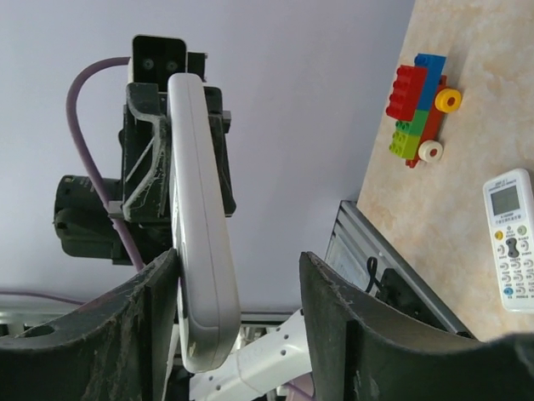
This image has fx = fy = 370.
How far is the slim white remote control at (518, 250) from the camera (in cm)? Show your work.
Actual span ≈ 12.8 cm
Edges: (505, 173), (530, 312)
Span in pixels = √((530 - 505)² + (312 - 173)²) = 141 px
Distance from the camera = focal length × actual span / span in pixels = 370 × 12.8 / 141 = 33.6 cm
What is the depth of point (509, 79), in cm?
37.8
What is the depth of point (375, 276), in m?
0.593
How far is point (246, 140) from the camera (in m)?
0.656
